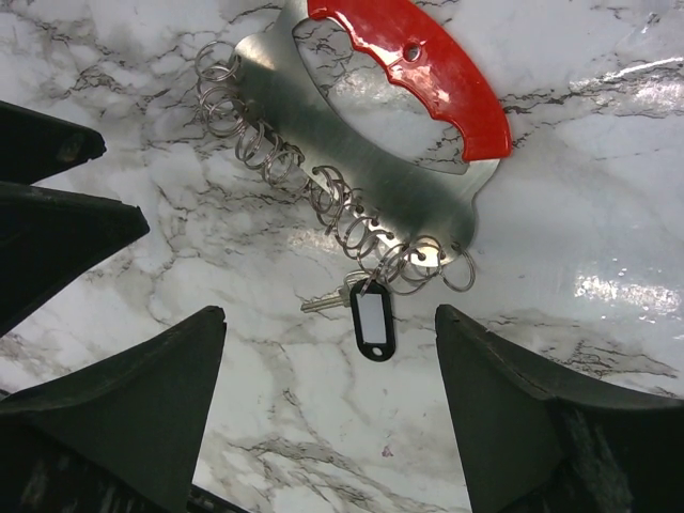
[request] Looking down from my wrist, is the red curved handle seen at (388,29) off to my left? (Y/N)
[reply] N
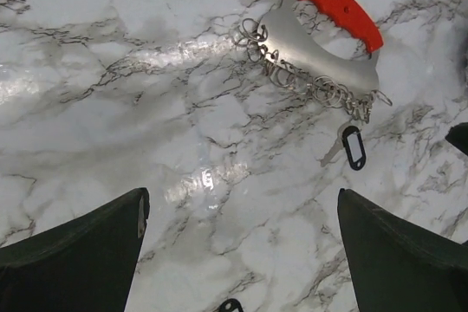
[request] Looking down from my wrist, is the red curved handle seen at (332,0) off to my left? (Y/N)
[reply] N
